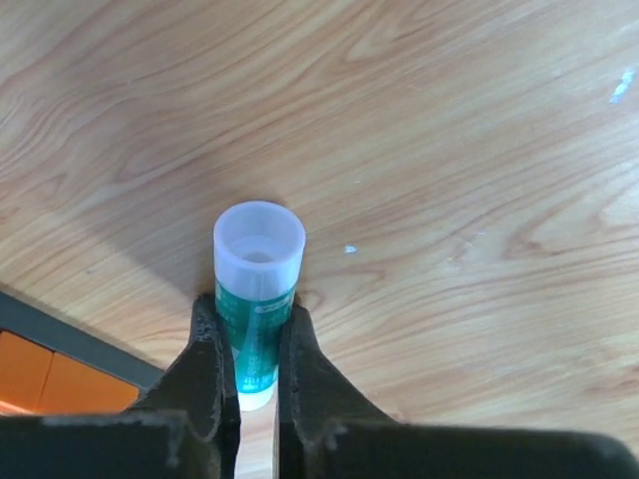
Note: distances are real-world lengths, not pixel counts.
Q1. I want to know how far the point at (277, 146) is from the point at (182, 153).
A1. 20 millimetres.

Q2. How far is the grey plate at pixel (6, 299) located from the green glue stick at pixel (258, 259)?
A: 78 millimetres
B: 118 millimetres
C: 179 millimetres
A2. A: 78 millimetres

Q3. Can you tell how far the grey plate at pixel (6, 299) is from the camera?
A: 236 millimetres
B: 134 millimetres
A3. B: 134 millimetres

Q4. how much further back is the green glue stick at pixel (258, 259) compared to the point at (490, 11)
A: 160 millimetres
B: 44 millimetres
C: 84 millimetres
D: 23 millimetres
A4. D: 23 millimetres

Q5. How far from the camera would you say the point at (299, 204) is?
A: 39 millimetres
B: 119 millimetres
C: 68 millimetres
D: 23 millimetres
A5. B: 119 millimetres

